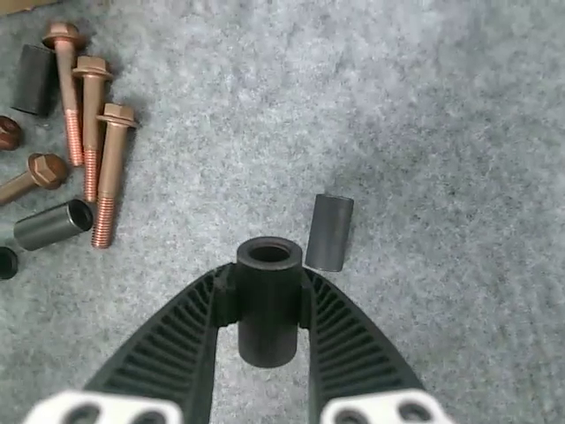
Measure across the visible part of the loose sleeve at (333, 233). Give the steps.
Physical size ≈ 1.8 cm
Edges: (310, 229), (348, 236)
Size in the image = √((348 - 310)² + (236 - 229)²) = 39 px
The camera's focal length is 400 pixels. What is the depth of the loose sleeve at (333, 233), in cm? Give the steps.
Distance = focal length · physical size / size in the image = 400 · 1.8 / 39 = 18.5 cm
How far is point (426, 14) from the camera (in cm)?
19.2
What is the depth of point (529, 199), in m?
0.183
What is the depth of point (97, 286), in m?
0.215
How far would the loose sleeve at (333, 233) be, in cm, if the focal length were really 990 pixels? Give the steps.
Distance = focal length · physical size / size in the image = 990 · 1.8 / 39 = 45.7 cm
